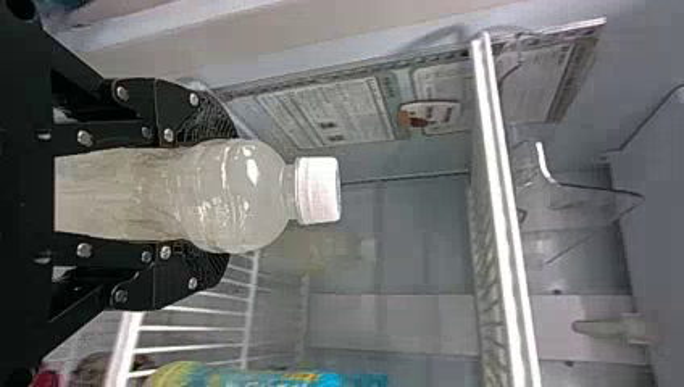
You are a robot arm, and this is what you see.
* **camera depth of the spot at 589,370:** 45 centimeters.
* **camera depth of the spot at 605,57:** 32 centimeters.
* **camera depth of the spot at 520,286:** 21 centimeters.
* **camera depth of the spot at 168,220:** 14 centimeters.
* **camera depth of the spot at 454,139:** 47 centimeters.
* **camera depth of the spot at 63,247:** 10 centimeters.
